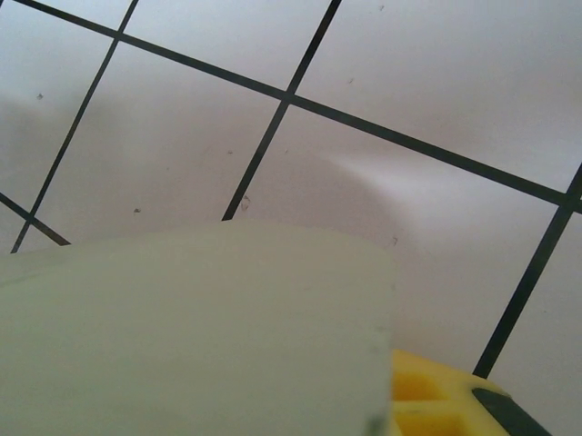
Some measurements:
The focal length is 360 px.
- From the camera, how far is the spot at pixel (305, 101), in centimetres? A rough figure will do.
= 14
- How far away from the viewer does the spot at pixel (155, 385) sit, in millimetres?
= 67
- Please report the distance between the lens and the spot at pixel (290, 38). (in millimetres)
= 143
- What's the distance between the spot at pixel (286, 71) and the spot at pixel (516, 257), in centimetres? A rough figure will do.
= 10
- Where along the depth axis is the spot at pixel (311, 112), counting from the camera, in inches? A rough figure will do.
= 5
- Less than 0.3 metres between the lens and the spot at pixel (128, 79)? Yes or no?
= Yes
